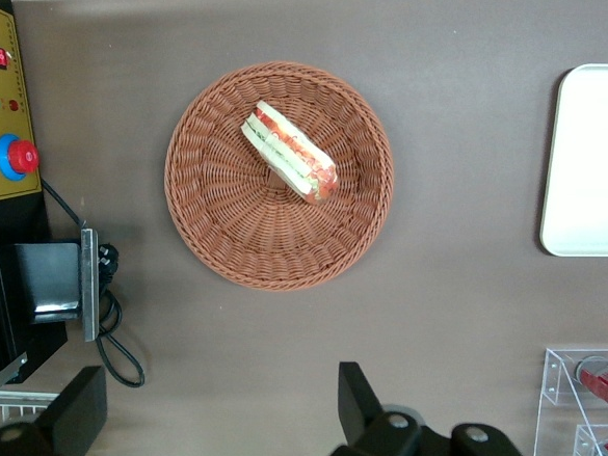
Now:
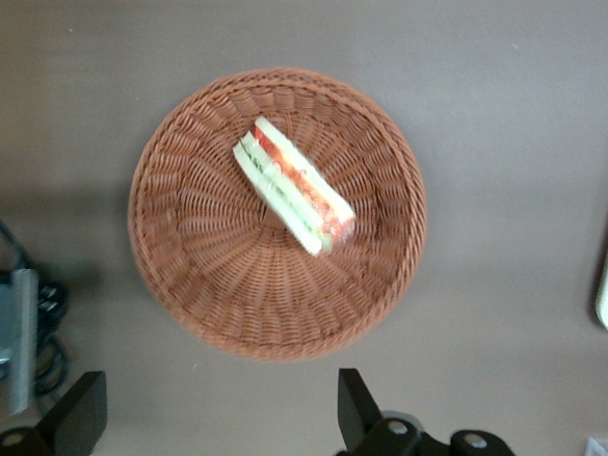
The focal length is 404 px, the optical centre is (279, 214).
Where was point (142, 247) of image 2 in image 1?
[176, 208]
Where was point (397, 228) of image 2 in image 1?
[372, 180]
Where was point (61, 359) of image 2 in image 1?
[115, 308]
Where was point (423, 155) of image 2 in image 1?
[391, 123]
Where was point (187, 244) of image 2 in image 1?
[209, 206]
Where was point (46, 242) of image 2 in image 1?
[98, 213]
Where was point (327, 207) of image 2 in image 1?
[314, 159]
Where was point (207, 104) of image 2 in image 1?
[219, 93]
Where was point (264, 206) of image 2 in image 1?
[268, 170]
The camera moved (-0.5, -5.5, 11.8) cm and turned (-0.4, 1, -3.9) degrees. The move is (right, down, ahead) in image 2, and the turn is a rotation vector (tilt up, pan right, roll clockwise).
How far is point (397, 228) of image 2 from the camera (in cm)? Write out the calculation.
In image 1: (372, 180)
Lens distortion: small
Without the rotation = (372, 180) rotated by (0.4, -1, 3.9) degrees = (367, 183)
Shift in y = 183 - 228 = -45 px
Pixels from centre = 183 - 214 = -31 px
Depth = (focal length × move down - pixels from centre × move ahead) / shift = (404 × (-5.5) - (-31) × 11.8) / (-45) = (-2222 - (-365.8)) / (-45) = -1856.2 / (-45) = 41.2 cm
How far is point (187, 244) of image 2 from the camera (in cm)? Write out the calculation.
In image 1: (209, 206)
Lens distortion: small
Without the rotation = (209, 206) rotated by (0.4, -1, 3.9) degrees = (203, 198)
Shift in y = 198 - 244 = -46 px
Pixels from centre = 198 - 214 = -16 px
Depth = (focal length × move down - pixels from centre × move ahead) / shift = (404 × (-5.5) - (-16) × 11.8) / (-46) = (-2222 - (-188.8)) / (-46) = -2033.2 / (-46) = 44.2 cm
